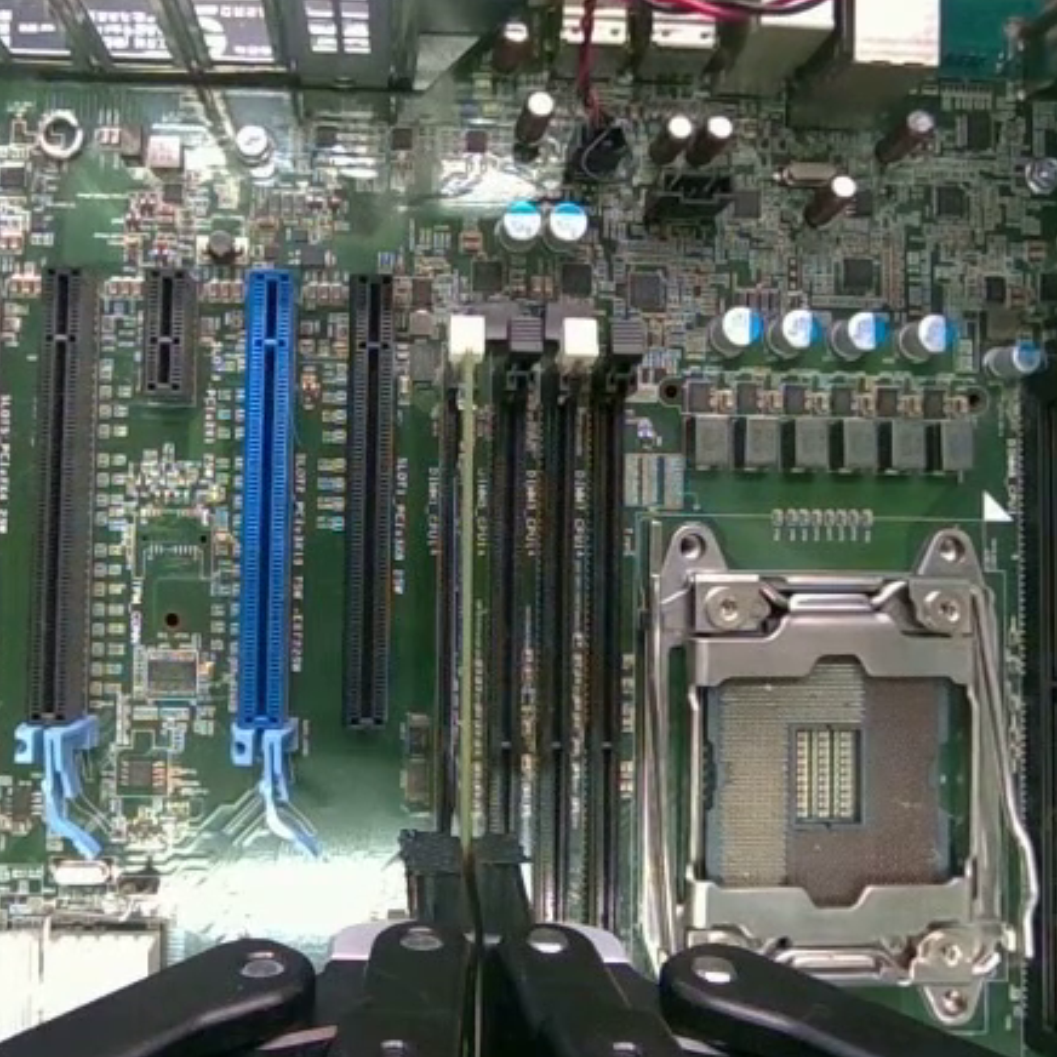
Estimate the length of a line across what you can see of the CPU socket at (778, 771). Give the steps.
True size: about 7.8 cm
Edges: (640, 769), (1013, 776)
Size in pixels = sqrt((1013 - 640)^2 + (776 - 769)^2) = 373 px
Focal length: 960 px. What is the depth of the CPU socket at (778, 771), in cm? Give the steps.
Distance from the camera = focal length * true size / size in pixels = 960 * 7.8 / 373 = 20.1 cm
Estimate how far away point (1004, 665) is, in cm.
20.3
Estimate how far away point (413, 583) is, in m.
0.199
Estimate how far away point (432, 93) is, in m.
0.204
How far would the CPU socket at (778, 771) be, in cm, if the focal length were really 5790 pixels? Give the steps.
Distance from the camera = focal length * true size / size in pixels = 5790 * 7.8 / 373 = 121.1 cm
